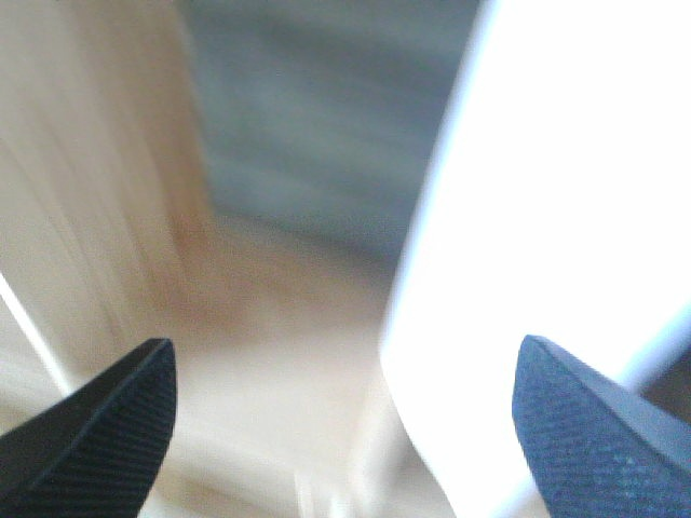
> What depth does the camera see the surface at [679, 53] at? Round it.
15cm
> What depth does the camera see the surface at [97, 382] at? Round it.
9cm
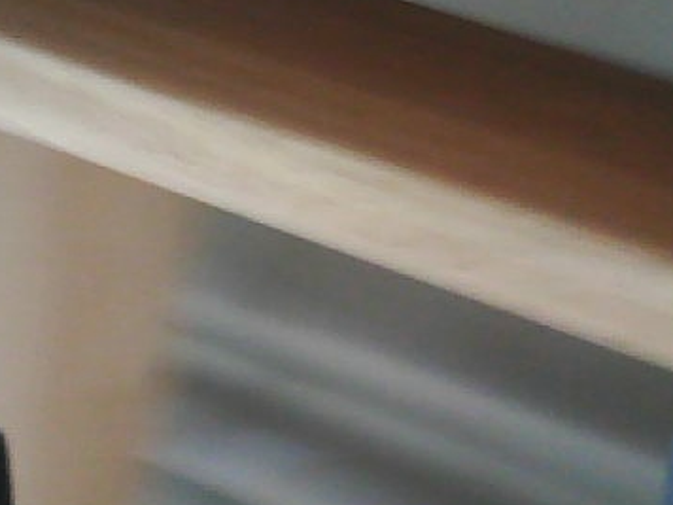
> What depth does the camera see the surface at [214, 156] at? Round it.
16cm
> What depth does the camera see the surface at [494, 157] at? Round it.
16cm
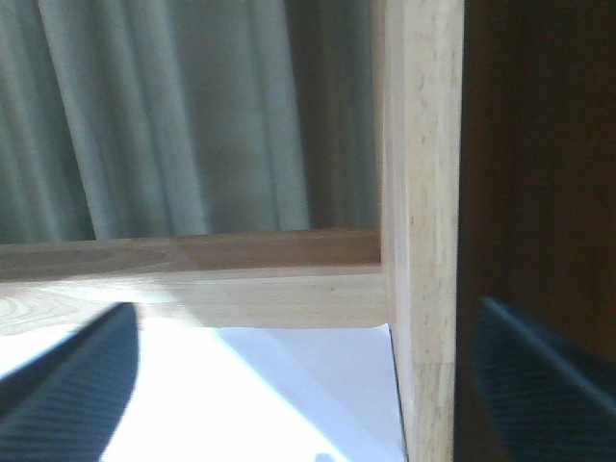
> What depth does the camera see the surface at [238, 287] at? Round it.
38cm
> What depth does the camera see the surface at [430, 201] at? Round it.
15cm
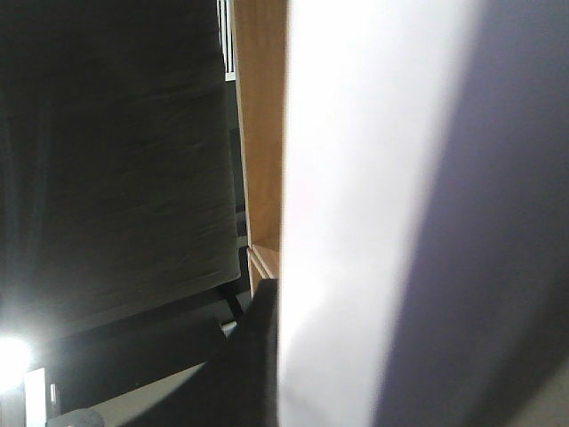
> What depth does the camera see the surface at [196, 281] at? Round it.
110cm
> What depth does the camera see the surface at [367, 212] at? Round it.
5cm
